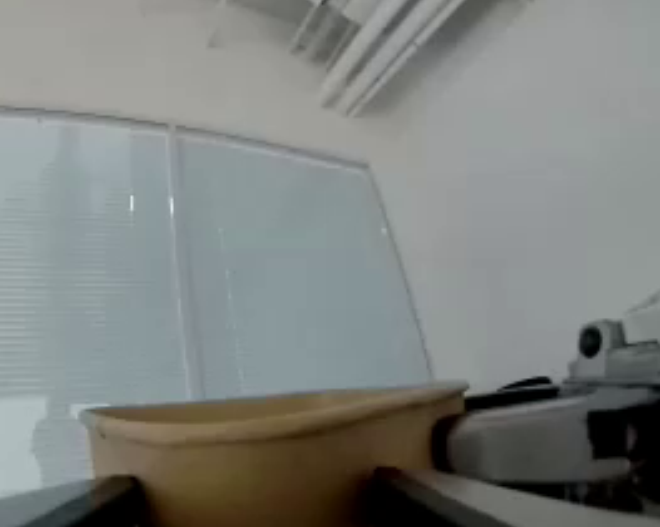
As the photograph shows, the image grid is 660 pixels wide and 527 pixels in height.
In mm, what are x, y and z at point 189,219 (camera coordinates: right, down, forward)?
(-508, -168, 1322)

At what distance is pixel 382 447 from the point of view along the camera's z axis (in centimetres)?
9.6

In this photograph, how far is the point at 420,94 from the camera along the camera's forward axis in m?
2.04

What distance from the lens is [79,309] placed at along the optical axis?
973 mm

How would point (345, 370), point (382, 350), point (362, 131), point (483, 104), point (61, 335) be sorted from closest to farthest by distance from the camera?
1. point (61, 335)
2. point (345, 370)
3. point (382, 350)
4. point (483, 104)
5. point (362, 131)

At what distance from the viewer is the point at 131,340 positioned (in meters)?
1.03

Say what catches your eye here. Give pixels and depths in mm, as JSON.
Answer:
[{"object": "container", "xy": [267, 485], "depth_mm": 73}]

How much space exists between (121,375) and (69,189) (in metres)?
0.67

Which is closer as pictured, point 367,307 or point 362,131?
point 367,307

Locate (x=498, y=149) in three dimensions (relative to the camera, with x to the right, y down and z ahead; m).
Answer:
(0.756, -0.513, 1.661)

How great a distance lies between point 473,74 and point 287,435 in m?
2.12

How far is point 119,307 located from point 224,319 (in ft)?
1.16

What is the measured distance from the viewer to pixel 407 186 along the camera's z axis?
200.9 cm

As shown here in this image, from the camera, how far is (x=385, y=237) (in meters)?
1.89

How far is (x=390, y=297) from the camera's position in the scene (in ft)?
5.71

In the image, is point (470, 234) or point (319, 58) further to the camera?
point (319, 58)

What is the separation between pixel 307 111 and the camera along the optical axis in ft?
6.46

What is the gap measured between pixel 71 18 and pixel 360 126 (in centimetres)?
160.3
